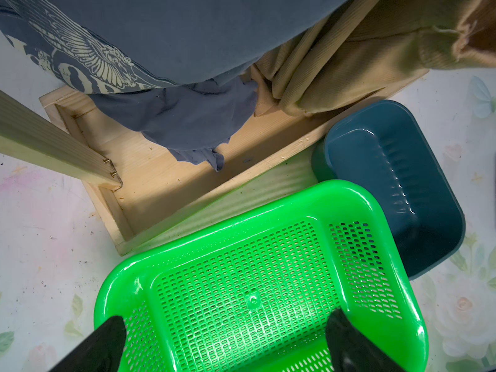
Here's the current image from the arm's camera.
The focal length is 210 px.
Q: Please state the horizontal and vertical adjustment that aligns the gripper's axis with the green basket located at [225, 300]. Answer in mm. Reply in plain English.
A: The gripper should go 3 millimetres to the right and 196 millimetres down.
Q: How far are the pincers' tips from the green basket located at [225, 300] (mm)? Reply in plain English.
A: It measures 258 millimetres.
